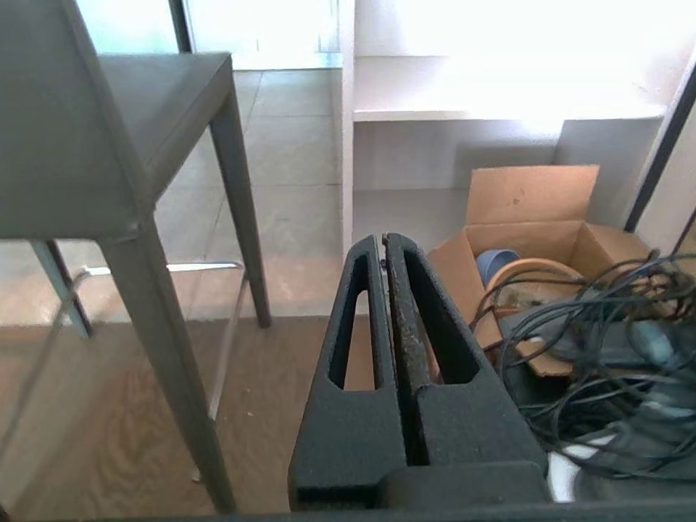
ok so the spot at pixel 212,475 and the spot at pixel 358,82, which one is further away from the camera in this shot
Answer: spot at pixel 358,82
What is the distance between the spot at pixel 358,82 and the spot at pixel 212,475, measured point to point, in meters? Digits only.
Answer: 0.724
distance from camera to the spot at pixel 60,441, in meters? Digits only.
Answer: 0.829
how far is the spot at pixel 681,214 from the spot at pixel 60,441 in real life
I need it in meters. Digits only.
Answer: 1.173
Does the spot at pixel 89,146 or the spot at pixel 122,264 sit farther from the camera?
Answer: spot at pixel 122,264
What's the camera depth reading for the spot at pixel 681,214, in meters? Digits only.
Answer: 0.821
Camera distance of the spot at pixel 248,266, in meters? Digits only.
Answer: 0.947
